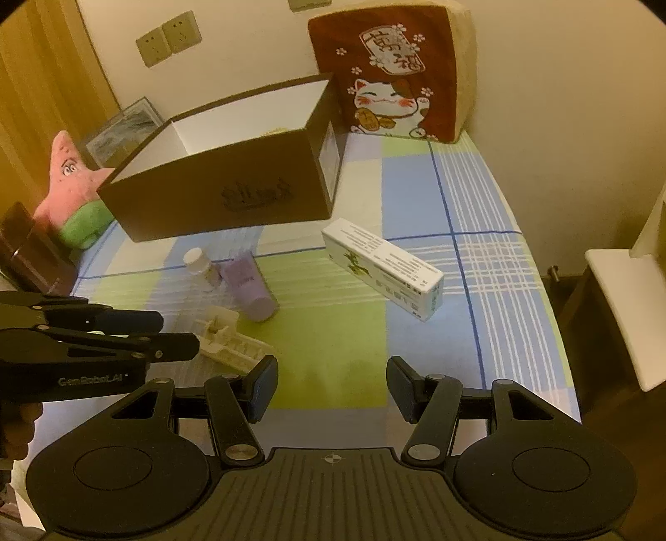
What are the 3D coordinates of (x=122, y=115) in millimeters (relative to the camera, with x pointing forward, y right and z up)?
(544, -514, 422)

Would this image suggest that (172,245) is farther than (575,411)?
Yes

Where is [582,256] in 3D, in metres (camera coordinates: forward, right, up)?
(0.884, 0.937, 0.117)

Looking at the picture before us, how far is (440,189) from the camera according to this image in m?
0.36

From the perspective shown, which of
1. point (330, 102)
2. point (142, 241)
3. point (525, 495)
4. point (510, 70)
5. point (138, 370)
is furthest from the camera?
point (510, 70)

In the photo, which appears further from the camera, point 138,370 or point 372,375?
point 372,375

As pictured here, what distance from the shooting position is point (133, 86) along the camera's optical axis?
0.55m

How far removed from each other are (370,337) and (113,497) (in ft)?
0.77

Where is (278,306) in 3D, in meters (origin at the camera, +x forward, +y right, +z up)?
(0.300, -0.052, -0.017)

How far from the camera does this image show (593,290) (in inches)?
24.95

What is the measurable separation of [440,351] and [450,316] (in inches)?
1.35

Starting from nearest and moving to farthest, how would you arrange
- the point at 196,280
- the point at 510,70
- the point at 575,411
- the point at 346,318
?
the point at 575,411 < the point at 346,318 < the point at 196,280 < the point at 510,70

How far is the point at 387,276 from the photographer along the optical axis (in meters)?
0.26

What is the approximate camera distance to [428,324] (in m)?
0.25

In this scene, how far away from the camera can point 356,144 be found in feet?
1.53

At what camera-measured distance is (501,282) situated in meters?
0.26

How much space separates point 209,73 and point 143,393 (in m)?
0.75

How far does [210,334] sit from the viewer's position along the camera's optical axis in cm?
23.9

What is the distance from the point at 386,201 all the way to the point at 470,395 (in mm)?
312

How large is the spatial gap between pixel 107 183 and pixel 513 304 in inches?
21.80

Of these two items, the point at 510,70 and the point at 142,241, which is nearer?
the point at 142,241

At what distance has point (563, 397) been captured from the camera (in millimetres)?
183

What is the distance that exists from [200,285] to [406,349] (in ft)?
0.76
